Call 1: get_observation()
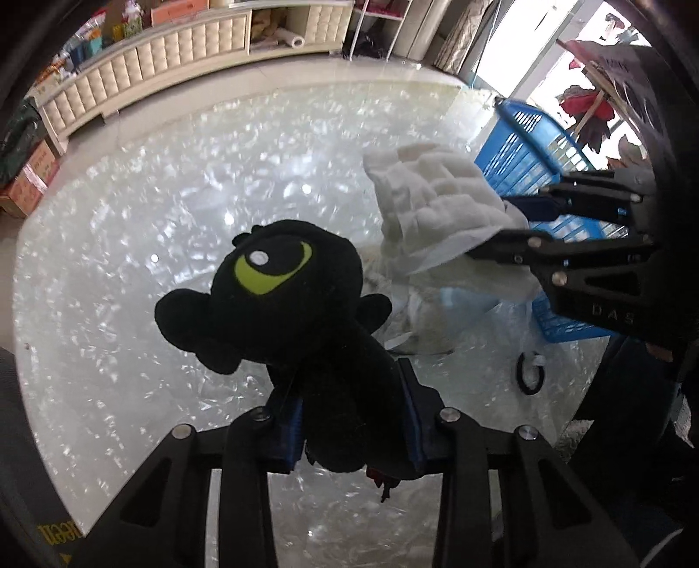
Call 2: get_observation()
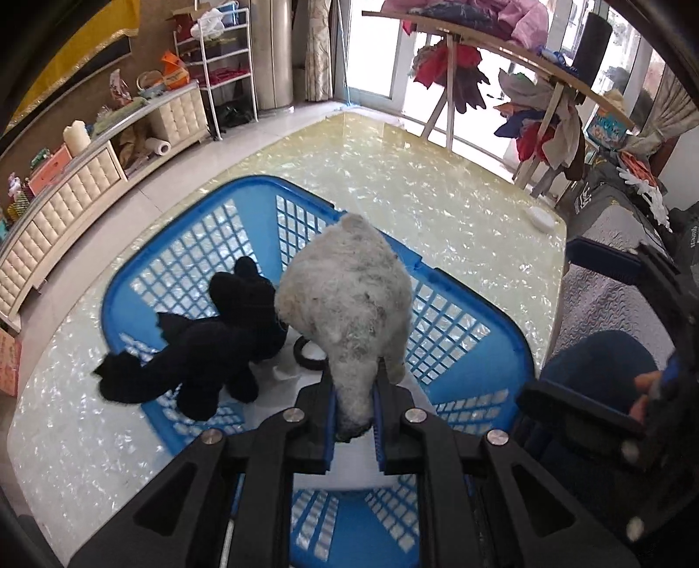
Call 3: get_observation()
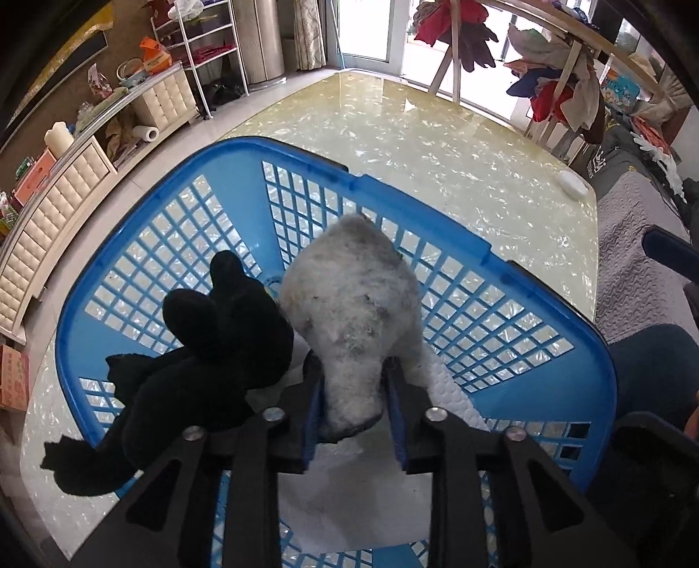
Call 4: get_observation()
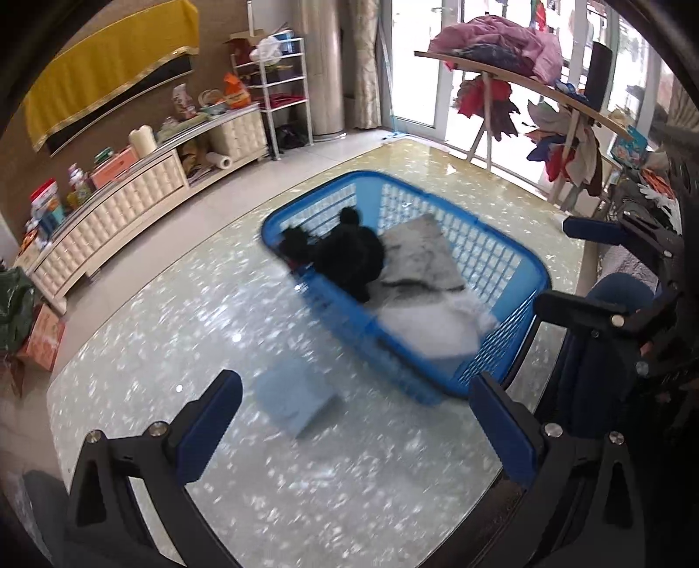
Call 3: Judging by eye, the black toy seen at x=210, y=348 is 4 inches from the camera.
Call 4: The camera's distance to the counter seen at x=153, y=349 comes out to 12 inches.
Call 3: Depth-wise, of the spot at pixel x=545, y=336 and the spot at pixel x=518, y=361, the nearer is the spot at pixel x=545, y=336.
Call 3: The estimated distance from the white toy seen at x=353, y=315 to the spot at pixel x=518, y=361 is 4 inches.
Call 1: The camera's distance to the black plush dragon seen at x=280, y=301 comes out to 3 inches.
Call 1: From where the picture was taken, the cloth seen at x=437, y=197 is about 5 inches away.
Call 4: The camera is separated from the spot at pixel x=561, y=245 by 16 inches.
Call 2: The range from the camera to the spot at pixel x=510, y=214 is 16 inches.
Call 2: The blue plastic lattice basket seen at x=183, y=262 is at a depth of 7 inches.
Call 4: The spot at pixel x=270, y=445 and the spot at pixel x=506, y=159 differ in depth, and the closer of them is the spot at pixel x=270, y=445.
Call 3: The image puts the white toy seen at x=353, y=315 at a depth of 4 inches.
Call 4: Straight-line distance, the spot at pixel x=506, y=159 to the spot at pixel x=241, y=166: 72 inches.
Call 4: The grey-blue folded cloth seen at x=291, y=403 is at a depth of 11 inches.
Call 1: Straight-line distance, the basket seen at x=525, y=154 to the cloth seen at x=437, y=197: 5 inches.
